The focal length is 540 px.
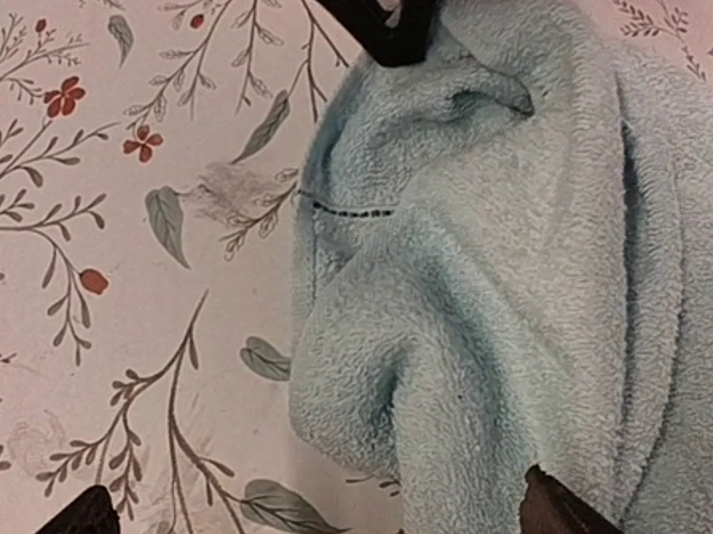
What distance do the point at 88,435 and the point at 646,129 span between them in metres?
0.200

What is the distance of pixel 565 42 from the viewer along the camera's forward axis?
144 millimetres

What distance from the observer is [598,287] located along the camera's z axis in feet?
0.405

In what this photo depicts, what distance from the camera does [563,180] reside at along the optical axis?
13.5 centimetres

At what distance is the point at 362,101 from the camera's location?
0.589ft

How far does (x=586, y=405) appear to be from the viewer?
4.82 inches

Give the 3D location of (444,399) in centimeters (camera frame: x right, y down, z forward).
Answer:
(2.2, 3.3, 13.3)

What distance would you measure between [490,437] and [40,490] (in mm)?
138

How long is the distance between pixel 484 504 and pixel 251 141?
5.52 inches

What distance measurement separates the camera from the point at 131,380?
158 millimetres

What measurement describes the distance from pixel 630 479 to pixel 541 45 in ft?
0.419

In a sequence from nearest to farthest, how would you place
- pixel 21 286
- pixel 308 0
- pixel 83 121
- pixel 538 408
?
pixel 538 408
pixel 21 286
pixel 83 121
pixel 308 0

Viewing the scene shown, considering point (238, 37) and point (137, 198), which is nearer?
point (137, 198)

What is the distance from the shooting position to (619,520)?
0.132 metres

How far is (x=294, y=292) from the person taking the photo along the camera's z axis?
6.71 inches

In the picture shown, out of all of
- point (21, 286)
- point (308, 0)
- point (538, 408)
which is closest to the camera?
point (538, 408)

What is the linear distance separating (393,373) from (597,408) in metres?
0.053

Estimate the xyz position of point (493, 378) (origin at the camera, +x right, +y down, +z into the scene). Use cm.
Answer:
(3.6, 2.9, 13.8)

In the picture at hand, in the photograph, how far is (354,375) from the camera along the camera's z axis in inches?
5.52

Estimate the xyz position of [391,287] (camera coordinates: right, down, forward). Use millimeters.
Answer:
(10, 6, 148)

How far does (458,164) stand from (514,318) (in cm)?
5.2

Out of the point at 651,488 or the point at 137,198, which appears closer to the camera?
the point at 651,488

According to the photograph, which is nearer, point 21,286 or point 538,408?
point 538,408
